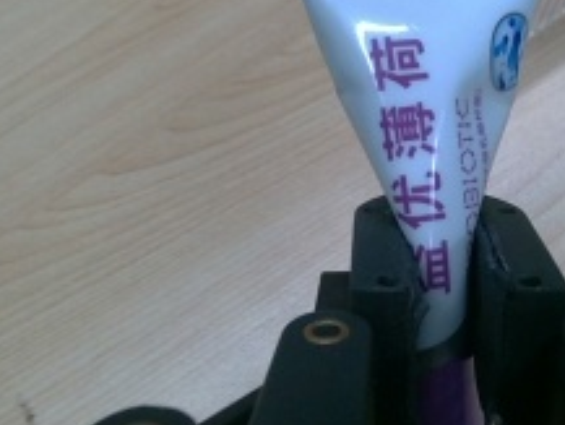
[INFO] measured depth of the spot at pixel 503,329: 0.07 m
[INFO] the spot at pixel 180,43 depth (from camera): 0.24 m
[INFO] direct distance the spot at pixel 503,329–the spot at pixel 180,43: 0.20 m
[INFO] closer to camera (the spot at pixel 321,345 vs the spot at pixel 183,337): The spot at pixel 321,345
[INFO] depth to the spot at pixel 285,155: 0.22 m
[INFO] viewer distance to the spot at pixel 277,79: 0.23 m
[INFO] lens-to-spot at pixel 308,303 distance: 0.20 m
